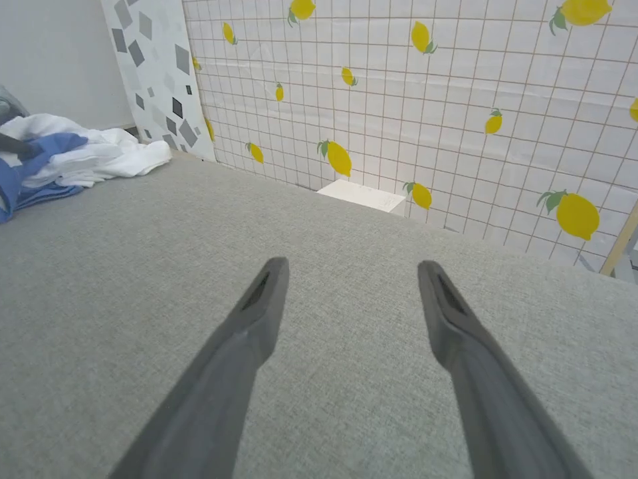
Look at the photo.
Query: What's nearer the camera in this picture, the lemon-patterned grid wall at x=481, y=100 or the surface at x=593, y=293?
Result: the surface at x=593, y=293
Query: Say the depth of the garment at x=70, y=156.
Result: 14.4 in
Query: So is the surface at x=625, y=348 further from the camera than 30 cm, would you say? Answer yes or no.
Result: no
